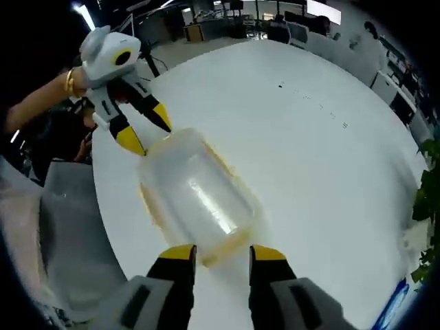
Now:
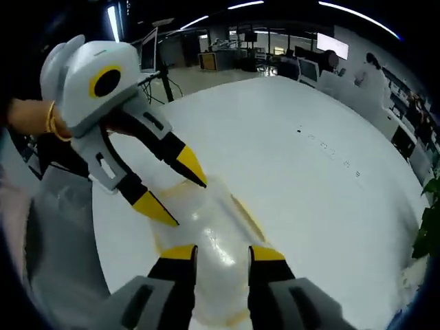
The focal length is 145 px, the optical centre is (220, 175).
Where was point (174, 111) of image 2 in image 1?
[160, 82]
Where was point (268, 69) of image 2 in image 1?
[258, 34]
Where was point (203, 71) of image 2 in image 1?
[190, 43]
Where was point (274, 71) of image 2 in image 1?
[264, 36]
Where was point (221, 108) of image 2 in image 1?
[203, 73]
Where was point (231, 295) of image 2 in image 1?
[217, 239]
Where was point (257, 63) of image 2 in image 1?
[246, 30]
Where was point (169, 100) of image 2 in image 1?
[155, 75]
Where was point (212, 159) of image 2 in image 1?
[195, 118]
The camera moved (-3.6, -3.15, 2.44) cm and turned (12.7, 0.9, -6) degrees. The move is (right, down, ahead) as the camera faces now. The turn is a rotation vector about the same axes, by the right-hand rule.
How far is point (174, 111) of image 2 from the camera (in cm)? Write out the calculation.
In image 1: (160, 82)
Lens distortion: too large to triangulate
Depth ≈ 48.5 cm
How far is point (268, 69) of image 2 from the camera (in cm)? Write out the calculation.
In image 1: (258, 34)
Lens distortion: too large to triangulate
Depth ≈ 325.0 cm
